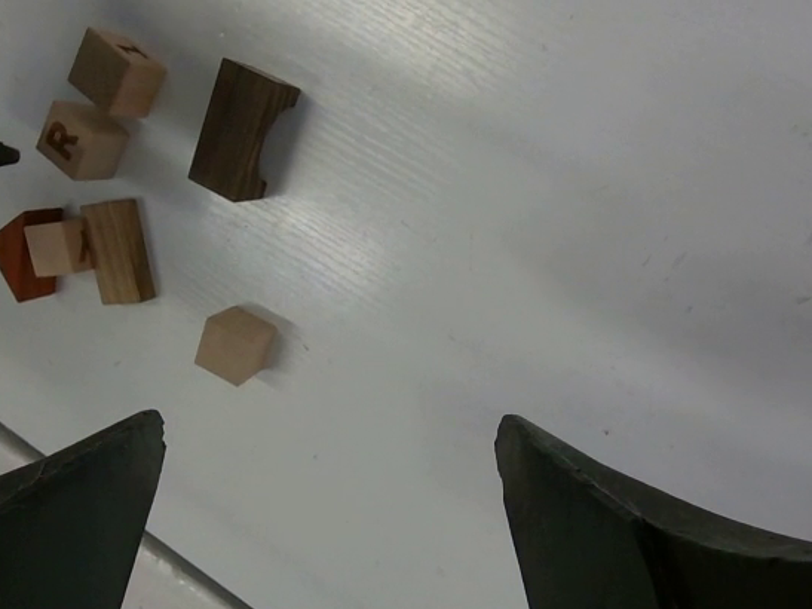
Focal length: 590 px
In a mirror-image copy of this photo, is the reddish-brown block at <8, 244> to the left or right of the tan block at <236, 342>?
=> right
Supposing the image were spun a quarter turn twice, would the reddish-brown block at <8, 244> lie to the left or right of the tan block at <236, 342>?
=> right
Scanning the photo from top to bottom, which of the tan block at <236, 342> or the reddish-brown block at <8, 244> would you reach first?
=> the reddish-brown block
In image coordinates where y increases downward, which object has the smaller y value: the reddish-brown block at <8, 244> or the tan cube at <80, 140>?
=> the tan cube
